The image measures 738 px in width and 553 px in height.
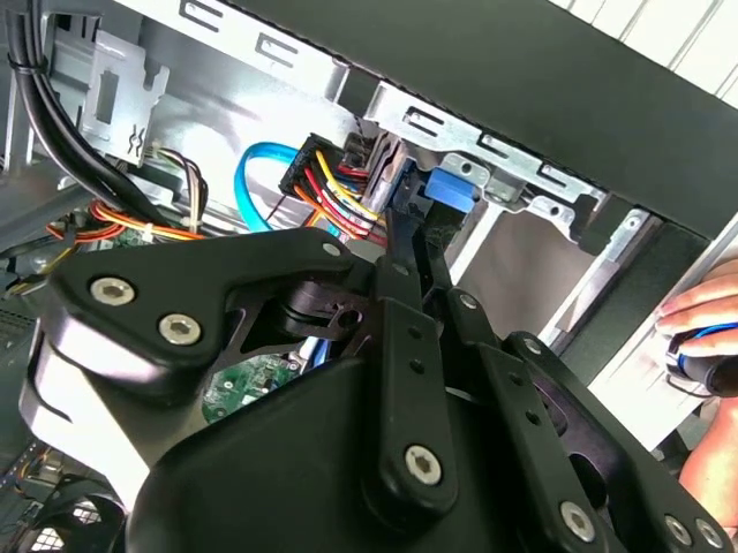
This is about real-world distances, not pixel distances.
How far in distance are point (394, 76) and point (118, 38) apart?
175 mm

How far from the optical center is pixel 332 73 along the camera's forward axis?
131mm

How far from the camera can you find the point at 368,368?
0.088 metres

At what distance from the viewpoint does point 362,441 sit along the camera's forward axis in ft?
0.233

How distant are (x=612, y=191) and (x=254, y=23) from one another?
0.118 m

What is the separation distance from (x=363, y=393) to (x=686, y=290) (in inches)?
14.58

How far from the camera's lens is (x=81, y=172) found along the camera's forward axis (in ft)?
0.653

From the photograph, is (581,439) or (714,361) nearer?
(581,439)

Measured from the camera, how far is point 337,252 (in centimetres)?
11.5

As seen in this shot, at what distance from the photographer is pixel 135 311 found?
0.070m

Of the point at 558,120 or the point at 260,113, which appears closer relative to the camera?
the point at 558,120

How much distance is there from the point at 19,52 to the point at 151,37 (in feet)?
0.452

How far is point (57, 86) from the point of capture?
10.97 inches

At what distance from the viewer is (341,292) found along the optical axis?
10.9cm

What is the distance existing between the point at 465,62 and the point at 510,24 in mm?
15

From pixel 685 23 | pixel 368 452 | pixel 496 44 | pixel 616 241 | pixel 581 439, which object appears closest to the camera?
pixel 368 452

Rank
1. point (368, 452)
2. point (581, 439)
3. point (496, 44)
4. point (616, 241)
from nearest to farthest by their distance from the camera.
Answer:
point (368, 452) < point (581, 439) < point (496, 44) < point (616, 241)

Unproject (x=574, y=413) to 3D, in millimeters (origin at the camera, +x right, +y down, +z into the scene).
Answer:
(46, 31, 102)

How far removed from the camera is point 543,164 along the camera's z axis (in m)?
0.143

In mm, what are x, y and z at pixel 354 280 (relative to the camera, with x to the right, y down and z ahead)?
(-3, 2, 115)

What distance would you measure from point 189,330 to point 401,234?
87 mm

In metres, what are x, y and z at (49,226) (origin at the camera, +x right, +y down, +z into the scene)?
(-0.191, -0.028, 0.270)

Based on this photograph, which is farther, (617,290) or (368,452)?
(617,290)
